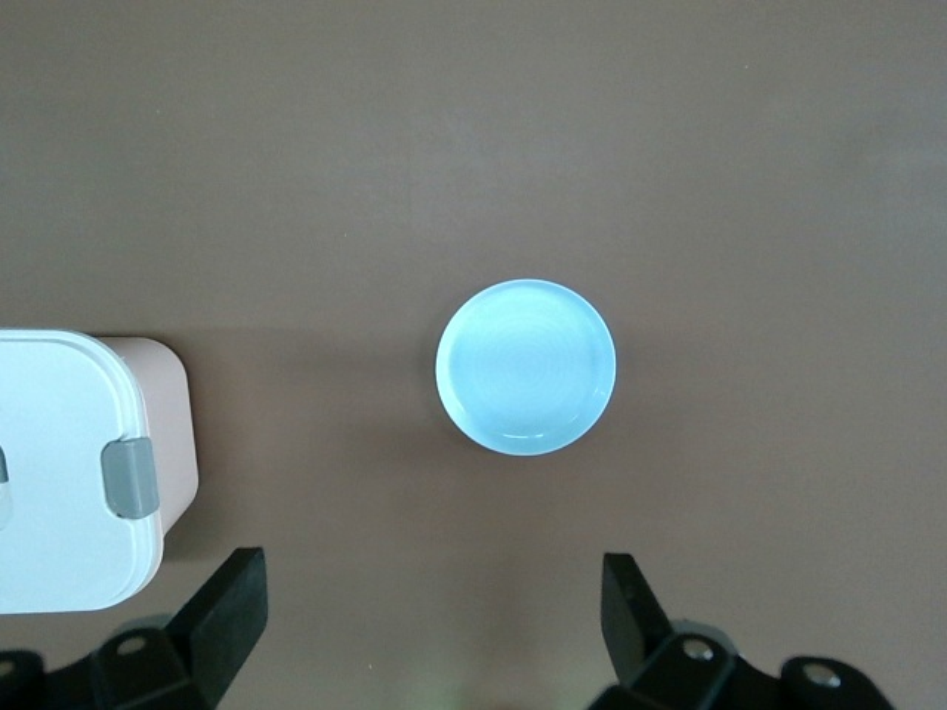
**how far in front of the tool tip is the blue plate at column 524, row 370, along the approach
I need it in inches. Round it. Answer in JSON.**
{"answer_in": 17}

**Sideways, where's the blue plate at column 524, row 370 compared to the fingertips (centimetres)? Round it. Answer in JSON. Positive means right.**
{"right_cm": 6}

